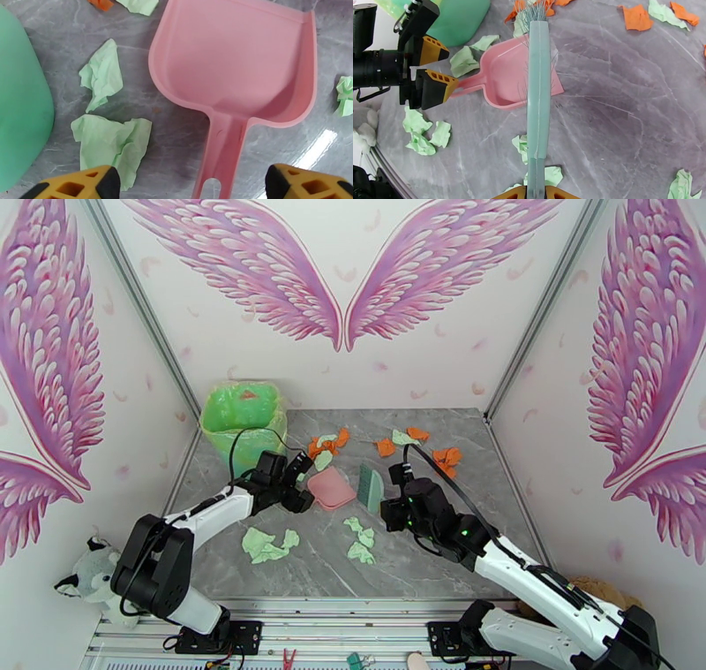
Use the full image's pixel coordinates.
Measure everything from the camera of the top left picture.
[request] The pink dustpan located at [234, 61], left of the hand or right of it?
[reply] right
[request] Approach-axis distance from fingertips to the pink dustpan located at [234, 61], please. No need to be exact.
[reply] roughly 11 cm
